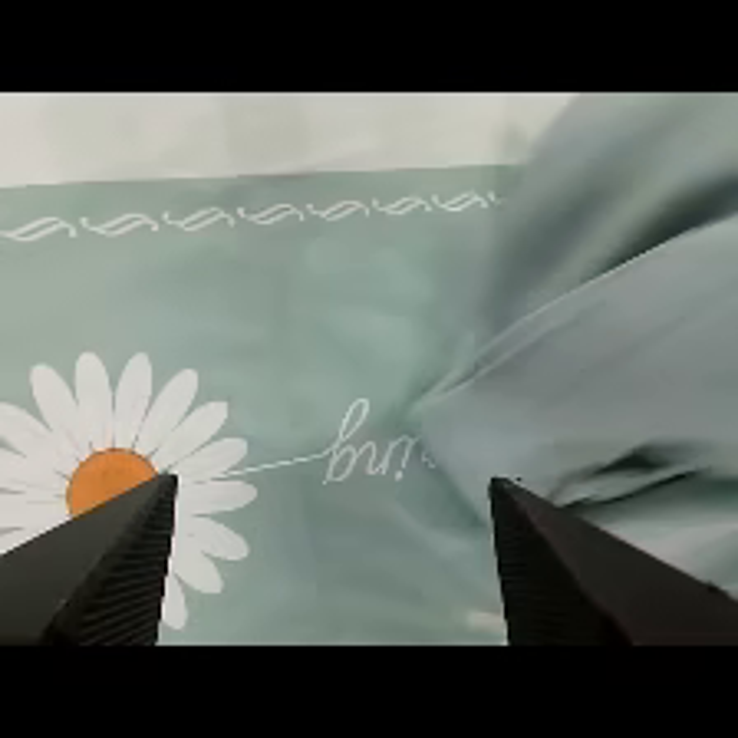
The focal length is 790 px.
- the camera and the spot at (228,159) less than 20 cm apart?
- nope
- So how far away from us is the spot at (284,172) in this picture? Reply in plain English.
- Around 37.5 cm.
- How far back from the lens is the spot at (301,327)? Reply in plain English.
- I'd estimate 37.0 cm.
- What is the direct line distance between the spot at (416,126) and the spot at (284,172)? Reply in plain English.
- About 8.0 cm apart.
